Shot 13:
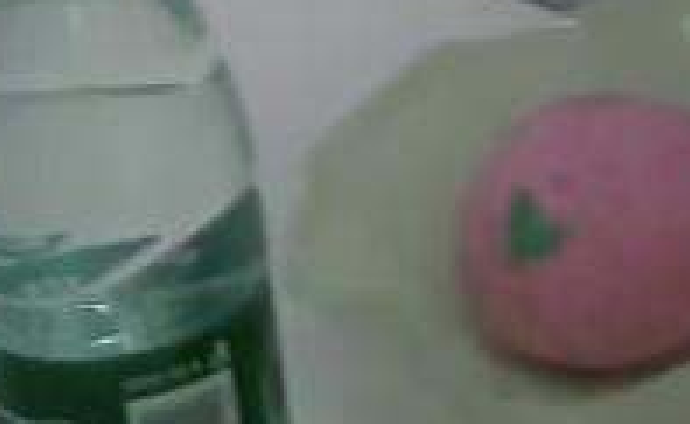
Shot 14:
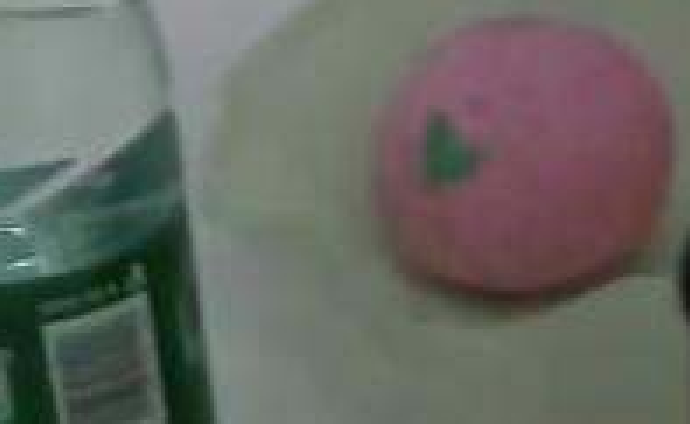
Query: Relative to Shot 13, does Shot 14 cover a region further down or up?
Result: down
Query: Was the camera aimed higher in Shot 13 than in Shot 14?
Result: yes
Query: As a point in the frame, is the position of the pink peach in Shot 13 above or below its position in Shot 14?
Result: below
